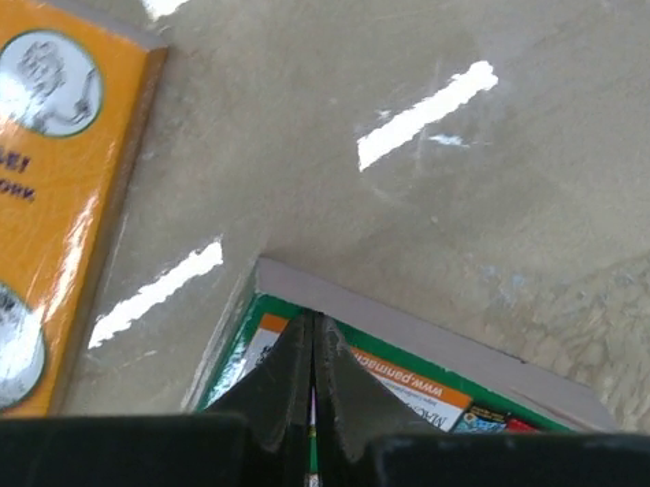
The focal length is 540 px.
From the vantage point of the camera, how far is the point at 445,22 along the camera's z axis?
140mm

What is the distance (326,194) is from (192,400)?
8.5cm

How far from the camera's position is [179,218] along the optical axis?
155mm

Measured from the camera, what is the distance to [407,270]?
167mm

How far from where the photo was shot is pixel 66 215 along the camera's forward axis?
0.130 meters

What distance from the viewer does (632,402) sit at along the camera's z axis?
197 mm

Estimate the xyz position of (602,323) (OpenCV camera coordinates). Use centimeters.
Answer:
(9.4, 2.7, 18.1)

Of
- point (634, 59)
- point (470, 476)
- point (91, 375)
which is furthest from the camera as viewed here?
point (91, 375)

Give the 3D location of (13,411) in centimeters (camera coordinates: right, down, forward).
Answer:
(-9.1, 4.9, 15.3)

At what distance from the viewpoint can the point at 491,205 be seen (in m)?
0.161

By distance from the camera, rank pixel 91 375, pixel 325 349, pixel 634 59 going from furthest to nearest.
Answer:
pixel 91 375 → pixel 634 59 → pixel 325 349

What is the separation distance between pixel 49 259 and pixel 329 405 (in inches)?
3.50

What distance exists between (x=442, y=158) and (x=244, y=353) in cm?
7.8

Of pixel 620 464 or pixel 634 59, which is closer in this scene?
pixel 620 464

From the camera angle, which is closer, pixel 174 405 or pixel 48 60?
pixel 48 60

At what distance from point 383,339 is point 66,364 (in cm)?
9.5

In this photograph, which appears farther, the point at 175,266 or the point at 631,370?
the point at 631,370

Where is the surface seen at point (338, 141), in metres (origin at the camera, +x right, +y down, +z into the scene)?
(0.004, -0.028, 0.150)

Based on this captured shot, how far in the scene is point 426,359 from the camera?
151 millimetres

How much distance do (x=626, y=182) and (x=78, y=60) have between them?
15.1cm

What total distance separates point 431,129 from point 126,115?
8.0 cm

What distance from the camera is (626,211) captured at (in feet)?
0.539

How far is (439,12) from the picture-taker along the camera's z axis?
138 mm
